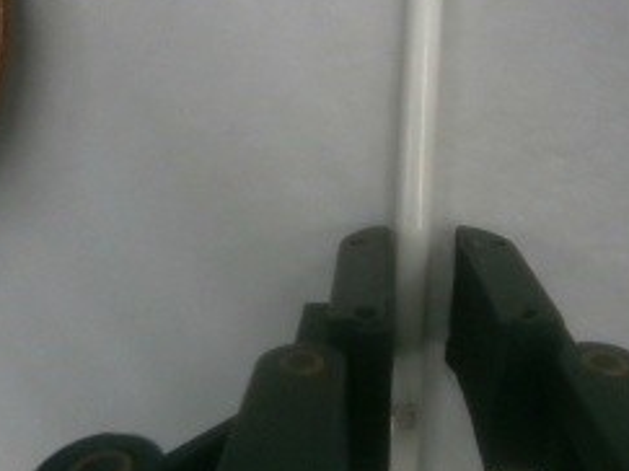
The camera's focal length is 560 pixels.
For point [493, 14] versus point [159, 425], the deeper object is point [159, 425].
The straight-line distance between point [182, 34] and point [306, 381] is 7.3 cm.
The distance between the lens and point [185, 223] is 11.3 cm.
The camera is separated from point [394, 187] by 10.7 cm.
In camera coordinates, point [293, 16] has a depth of 10.4 cm.
